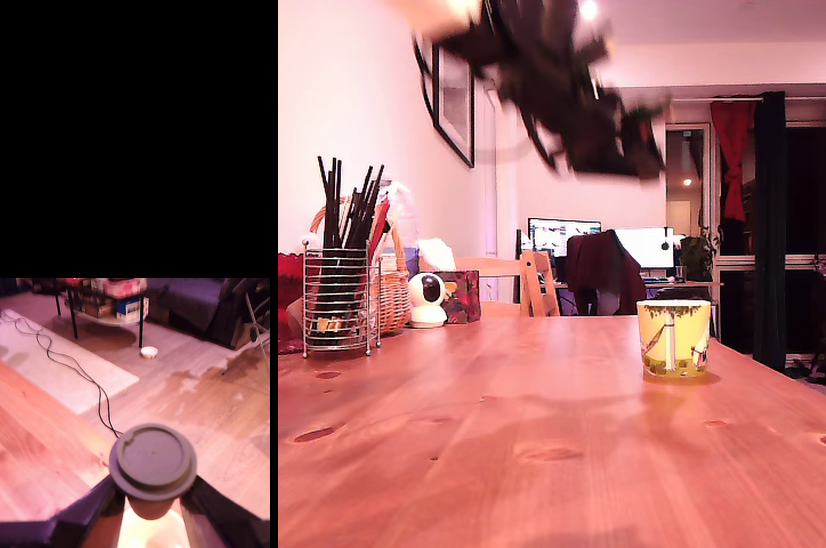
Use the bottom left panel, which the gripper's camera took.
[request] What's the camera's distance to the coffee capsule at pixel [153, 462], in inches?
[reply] It's about 3.9 in away.
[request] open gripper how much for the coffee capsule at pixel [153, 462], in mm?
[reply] Just about 35 mm.
